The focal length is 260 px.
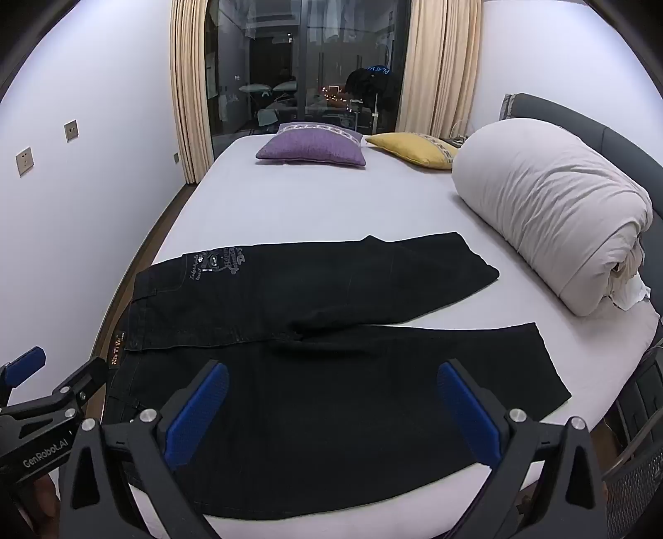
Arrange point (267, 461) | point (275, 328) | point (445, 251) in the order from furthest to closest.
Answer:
point (445, 251) > point (275, 328) > point (267, 461)

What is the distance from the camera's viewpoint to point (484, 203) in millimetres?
655

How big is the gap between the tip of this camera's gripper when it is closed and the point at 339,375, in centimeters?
20.5

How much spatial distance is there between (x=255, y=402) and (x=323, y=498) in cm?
14.2

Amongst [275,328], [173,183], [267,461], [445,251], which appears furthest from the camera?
[173,183]

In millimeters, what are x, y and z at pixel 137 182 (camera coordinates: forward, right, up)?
(1411, -1482, 794)

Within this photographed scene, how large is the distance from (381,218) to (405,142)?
0.677 metres

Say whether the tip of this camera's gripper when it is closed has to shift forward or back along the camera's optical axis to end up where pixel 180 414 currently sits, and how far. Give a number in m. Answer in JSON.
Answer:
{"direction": "back", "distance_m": 0.059}

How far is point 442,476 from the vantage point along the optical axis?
0.747ft

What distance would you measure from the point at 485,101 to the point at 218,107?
336.7cm

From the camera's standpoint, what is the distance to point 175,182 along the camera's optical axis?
2.063 metres

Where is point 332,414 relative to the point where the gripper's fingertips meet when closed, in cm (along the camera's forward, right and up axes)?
(15.3, 0.0, -11.9)

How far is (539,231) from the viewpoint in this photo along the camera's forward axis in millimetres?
473

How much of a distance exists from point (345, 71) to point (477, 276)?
334.2 cm

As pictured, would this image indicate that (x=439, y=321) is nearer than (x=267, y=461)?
No

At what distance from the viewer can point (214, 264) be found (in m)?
0.440

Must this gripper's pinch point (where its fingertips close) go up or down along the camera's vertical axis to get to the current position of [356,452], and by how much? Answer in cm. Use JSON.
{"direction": "down", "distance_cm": 15.6}

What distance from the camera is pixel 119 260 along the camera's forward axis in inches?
50.60

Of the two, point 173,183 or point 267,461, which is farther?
point 173,183

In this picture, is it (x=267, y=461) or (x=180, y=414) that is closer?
(x=180, y=414)

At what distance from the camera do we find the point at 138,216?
1.486 metres

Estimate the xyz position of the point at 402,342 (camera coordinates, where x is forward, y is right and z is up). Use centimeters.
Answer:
(35.7, 10.5, -8.3)

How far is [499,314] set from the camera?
17.09 inches

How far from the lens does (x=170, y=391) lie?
0.269m

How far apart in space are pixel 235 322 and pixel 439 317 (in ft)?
1.097

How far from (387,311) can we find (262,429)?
0.832 ft

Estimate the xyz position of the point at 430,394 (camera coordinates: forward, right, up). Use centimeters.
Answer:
(30.6, 13.4, -14.7)
